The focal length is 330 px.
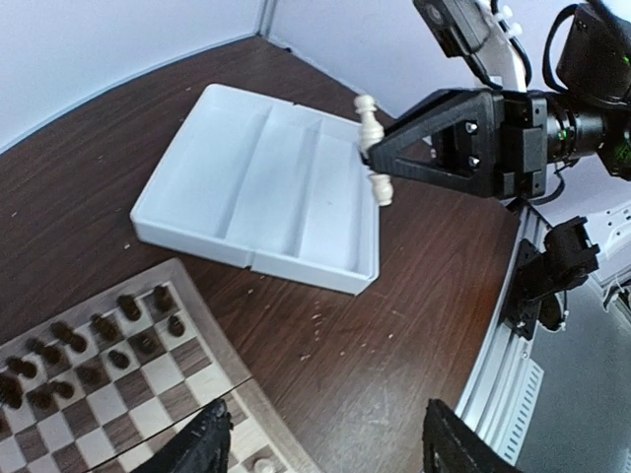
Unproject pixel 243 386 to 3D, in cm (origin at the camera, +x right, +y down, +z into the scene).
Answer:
(-7.3, 12.6, 27.4)

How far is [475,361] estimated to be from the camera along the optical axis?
0.387m

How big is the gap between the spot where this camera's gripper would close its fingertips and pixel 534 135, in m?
0.178

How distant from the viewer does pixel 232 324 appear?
32.5 cm

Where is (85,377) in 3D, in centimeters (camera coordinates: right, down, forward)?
(-21.3, 11.7, 22.7)

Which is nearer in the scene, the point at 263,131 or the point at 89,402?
the point at 89,402

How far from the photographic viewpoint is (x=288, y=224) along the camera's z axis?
0.406 metres

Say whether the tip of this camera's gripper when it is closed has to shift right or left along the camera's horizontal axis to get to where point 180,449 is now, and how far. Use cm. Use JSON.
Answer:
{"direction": "left", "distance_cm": 3.4}

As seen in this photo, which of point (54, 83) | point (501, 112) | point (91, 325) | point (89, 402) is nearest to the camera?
point (501, 112)

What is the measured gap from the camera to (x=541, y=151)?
161 millimetres

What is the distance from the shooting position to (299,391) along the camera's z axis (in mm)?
310

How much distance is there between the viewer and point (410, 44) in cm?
55.0

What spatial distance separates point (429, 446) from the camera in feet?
0.274

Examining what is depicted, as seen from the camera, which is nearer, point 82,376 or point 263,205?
point 82,376

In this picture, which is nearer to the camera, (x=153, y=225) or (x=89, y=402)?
(x=89, y=402)

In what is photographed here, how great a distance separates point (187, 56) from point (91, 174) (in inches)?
13.35

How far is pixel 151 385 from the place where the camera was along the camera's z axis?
247 millimetres

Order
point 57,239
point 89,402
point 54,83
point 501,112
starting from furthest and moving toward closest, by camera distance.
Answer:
1. point 54,83
2. point 57,239
3. point 89,402
4. point 501,112

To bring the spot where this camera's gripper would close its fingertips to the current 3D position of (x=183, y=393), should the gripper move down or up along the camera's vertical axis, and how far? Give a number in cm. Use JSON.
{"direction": "down", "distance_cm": 7.6}

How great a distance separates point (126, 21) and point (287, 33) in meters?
0.395

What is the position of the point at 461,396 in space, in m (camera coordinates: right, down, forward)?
(0.169, 0.184, 0.355)

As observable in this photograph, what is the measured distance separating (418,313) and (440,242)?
12.9cm

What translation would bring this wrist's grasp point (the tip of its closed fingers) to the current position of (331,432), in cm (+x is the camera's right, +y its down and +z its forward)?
(0.6, 13.3, 20.4)

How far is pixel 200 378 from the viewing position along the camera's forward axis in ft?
0.871

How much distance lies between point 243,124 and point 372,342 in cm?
36.0

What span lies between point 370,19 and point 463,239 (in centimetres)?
47.0

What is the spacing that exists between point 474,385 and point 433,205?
284 mm
